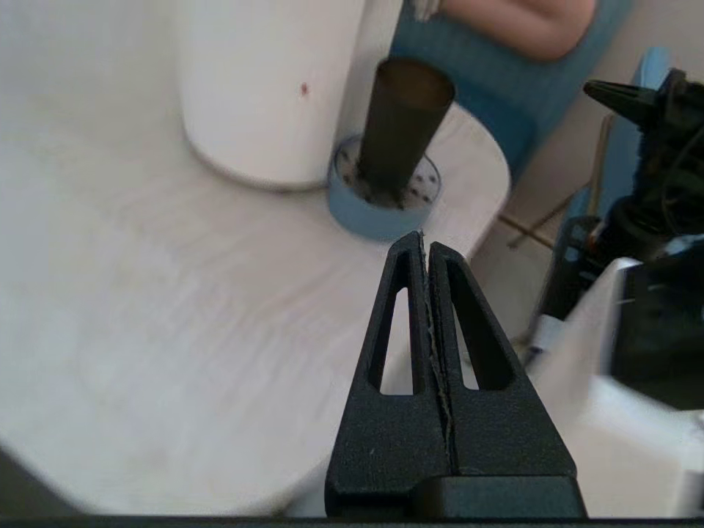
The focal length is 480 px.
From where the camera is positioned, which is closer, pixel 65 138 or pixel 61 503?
pixel 61 503

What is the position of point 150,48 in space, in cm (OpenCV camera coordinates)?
(-27.0, -29.0, 66.4)

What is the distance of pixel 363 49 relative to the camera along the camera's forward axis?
0.441 meters

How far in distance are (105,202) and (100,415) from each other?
22.1 centimetres

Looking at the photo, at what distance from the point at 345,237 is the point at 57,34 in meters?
0.474

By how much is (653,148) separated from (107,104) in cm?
61.5

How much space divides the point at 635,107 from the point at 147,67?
23.24 inches

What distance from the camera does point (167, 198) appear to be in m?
0.510

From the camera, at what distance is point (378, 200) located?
499 millimetres

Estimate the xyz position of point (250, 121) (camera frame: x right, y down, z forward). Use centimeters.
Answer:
(-9.6, -13.5, 46.3)

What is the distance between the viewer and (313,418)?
1.303 ft

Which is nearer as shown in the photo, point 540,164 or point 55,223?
point 55,223

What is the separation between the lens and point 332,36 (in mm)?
403

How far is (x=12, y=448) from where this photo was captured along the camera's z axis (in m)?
0.342

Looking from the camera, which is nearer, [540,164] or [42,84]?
[42,84]

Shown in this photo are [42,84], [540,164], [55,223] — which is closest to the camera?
[55,223]

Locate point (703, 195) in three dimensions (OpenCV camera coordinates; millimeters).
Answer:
(368, -72, 481)

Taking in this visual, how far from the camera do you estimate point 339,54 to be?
42.0cm

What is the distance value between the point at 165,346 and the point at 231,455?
109 mm

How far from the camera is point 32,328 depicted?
0.399 m

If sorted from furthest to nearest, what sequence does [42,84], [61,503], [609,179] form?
[609,179] → [42,84] → [61,503]

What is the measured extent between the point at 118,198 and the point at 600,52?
44.55 inches

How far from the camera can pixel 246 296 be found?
17.95 inches
